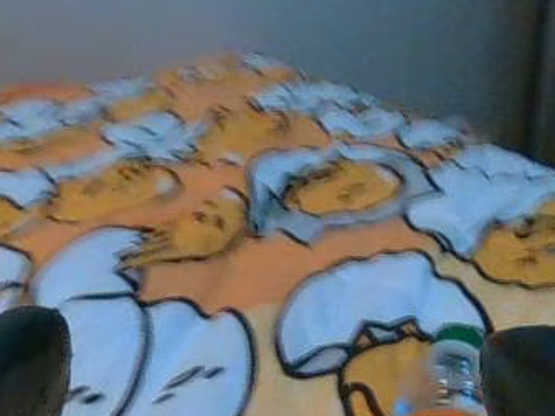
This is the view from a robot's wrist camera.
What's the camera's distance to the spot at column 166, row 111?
Approximately 90.2 centimetres
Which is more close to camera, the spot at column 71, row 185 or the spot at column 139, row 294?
The spot at column 139, row 294
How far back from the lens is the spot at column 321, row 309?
Approximately 41.3 centimetres
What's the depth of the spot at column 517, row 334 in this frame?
Approximately 10.1 centimetres
